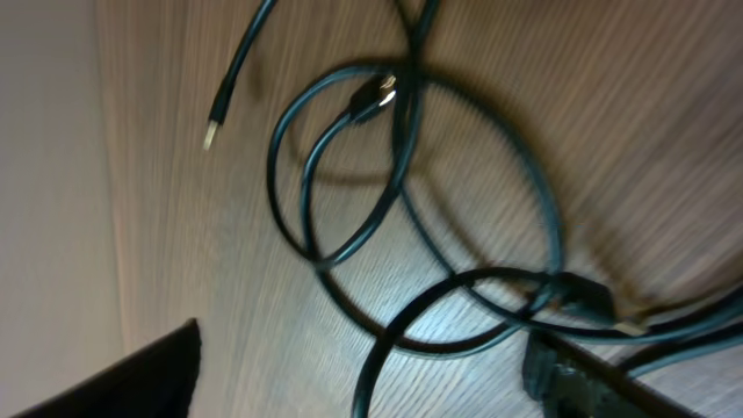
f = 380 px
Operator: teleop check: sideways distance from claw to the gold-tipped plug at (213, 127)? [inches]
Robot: 4.2 in left, approximately.
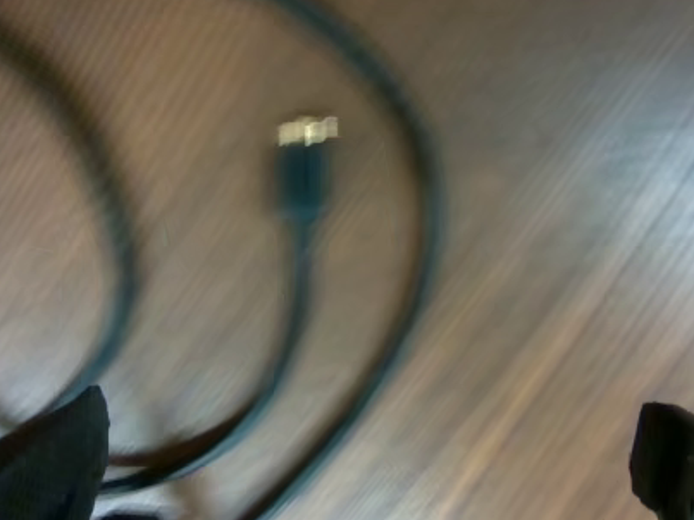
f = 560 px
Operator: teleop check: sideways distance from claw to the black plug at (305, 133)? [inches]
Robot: 0.9 in left, approximately.
